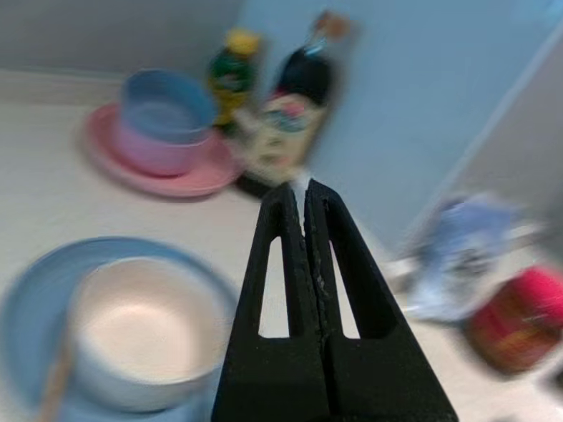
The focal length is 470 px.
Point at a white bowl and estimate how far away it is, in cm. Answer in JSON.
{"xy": [152, 318], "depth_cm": 36.1}
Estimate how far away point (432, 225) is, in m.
0.506
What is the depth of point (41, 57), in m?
0.608
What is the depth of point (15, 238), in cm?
42.1
